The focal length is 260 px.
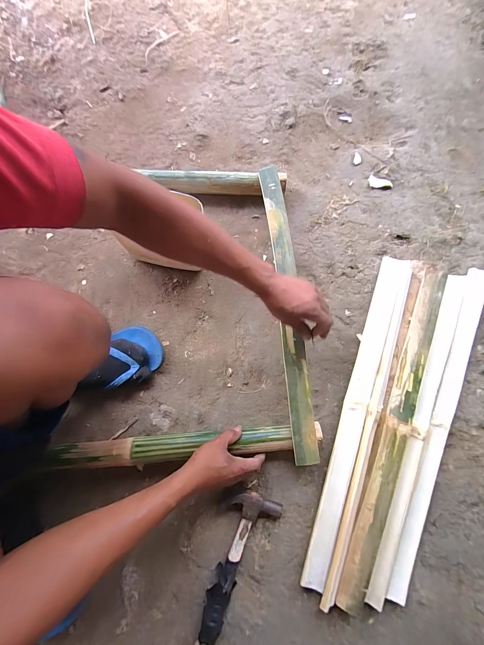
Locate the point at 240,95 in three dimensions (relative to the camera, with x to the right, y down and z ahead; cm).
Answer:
(-0.4, -62.1, 70.7)

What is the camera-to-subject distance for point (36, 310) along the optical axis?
0.194 m

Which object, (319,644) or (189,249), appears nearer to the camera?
(189,249)

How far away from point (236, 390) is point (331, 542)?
29.7cm

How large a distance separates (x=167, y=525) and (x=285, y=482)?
0.239 meters

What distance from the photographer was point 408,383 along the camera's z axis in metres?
0.463

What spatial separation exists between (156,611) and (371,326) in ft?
2.158

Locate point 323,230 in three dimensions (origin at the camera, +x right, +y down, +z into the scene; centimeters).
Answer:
(18.9, -21.2, 60.0)

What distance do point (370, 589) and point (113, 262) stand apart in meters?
0.808

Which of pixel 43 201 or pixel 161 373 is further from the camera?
pixel 161 373

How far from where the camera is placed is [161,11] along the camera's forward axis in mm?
821

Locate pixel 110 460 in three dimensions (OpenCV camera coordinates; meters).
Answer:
(-0.243, 0.255, 0.478)

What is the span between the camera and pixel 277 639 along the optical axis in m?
0.433

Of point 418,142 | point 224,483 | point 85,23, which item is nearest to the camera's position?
point 224,483

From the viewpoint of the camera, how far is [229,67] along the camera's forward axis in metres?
0.734

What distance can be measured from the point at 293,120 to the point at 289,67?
0.649ft

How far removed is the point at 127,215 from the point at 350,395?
1.517 feet

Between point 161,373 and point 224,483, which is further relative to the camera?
point 161,373

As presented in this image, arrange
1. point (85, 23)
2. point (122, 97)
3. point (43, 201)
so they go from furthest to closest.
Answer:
point (85, 23)
point (122, 97)
point (43, 201)

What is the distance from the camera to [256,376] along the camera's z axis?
0.541 m

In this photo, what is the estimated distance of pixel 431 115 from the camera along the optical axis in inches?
26.12

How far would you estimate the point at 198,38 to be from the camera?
77.9 cm

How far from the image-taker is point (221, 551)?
470 millimetres
